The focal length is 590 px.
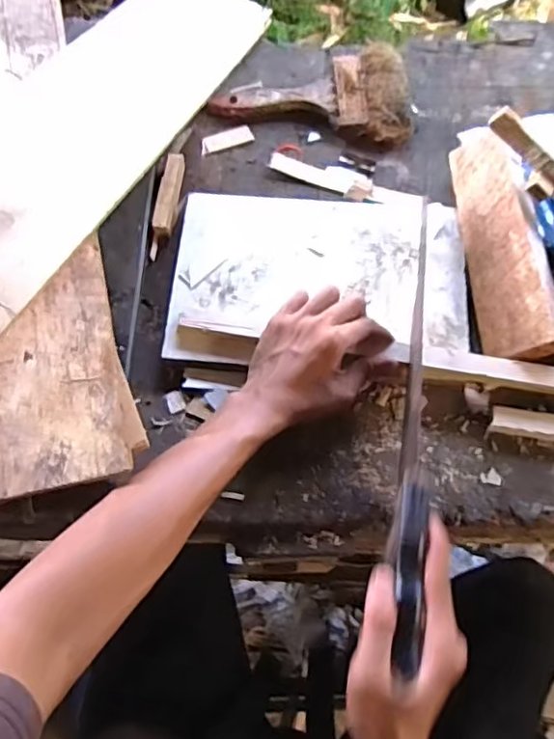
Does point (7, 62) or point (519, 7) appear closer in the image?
point (7, 62)

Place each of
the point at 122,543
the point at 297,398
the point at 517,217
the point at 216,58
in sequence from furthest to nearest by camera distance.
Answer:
1. the point at 216,58
2. the point at 517,217
3. the point at 297,398
4. the point at 122,543

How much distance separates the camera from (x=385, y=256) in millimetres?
586

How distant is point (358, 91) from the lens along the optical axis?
2.197 ft

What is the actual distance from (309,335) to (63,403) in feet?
0.656

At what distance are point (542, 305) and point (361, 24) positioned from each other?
6.338 feet

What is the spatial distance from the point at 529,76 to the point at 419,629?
2.153ft

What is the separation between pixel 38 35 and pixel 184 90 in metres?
0.151

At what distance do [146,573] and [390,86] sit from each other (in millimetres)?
573

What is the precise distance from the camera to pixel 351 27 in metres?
2.069

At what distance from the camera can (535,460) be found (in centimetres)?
52.6

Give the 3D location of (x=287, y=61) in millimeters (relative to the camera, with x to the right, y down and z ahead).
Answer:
(12, -371, 714)

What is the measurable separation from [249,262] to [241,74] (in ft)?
0.887

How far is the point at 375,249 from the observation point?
0.589m

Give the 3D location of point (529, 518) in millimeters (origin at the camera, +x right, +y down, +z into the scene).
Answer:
(217, 128, 509)

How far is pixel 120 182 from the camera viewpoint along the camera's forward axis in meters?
0.516

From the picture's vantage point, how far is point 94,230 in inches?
19.12

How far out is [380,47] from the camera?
0.705 m

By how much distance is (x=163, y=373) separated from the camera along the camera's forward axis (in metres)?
0.558

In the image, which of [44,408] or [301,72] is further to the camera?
[301,72]

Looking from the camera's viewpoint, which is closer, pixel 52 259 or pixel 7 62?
pixel 52 259

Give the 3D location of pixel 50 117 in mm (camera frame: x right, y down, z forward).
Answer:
(-203, -226, 531)

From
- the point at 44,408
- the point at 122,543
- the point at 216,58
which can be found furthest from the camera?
the point at 216,58
